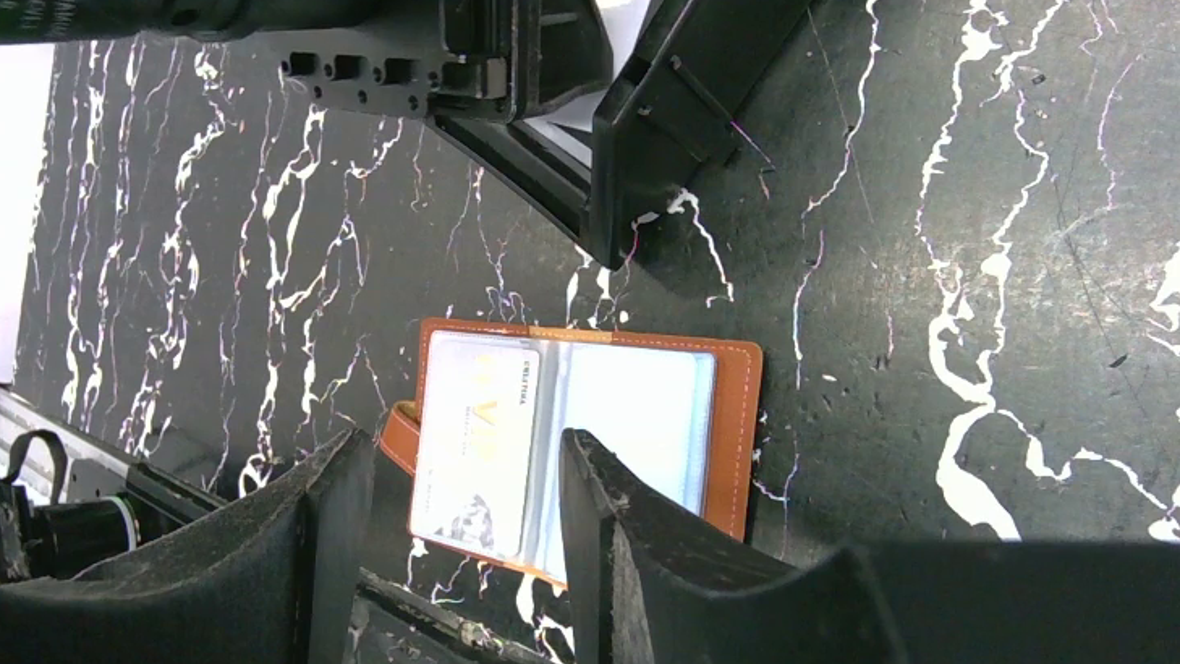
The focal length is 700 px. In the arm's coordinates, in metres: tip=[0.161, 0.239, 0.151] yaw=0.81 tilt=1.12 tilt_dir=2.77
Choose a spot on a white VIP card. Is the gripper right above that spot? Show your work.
White VIP card: at (479, 366)
Spot straight below the gripper: (688, 439)
Error right in the image ~ -0.094 m
Error up in the image ~ 0.032 m
Image right, in the arm's axes = (cos(yaw), sin(yaw)) = (cos(0.81), sin(0.81)) = (0.689, 0.724)
Image up, in the arm's axes = (-sin(yaw), cos(yaw)) = (-0.724, 0.689)
Move = error right * image right + error up * image up = -0.094 * (0.689, 0.724) + 0.032 * (-0.724, 0.689) = (-0.088, -0.046) m
Goal = tip + move = (0.161, 0.239) + (-0.088, -0.046) = (0.073, 0.193) m
Distance to move = sqrt((-0.088)**2 + (-0.046)**2) = 0.099 m
Lined up (within 0.02 m)? 0.099 >= 0.02, so no
